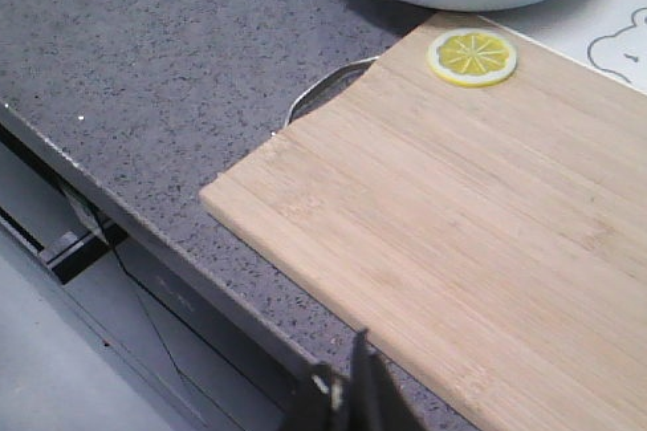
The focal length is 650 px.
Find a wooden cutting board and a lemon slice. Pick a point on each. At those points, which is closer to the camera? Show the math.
Wooden cutting board: at (541, 238), depth ≈ 34.6 cm
Lemon slice: at (467, 56), depth ≈ 43.2 cm
Comparison: 34.6 < 43.2
Answer: wooden cutting board
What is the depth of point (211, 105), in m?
0.44
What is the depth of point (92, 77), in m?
0.46
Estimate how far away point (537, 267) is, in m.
0.34
